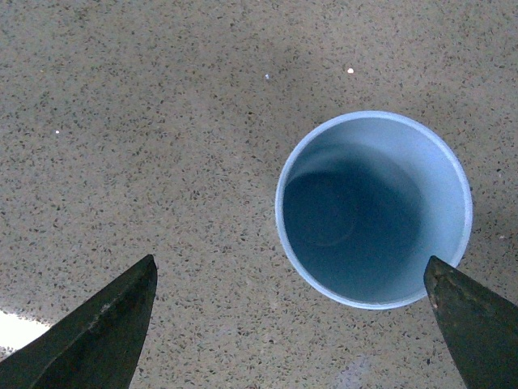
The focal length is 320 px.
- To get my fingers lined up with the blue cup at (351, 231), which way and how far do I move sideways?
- 5.6cm to the right
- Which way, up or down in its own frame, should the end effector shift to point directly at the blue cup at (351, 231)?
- down
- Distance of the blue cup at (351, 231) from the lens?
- 22.5cm
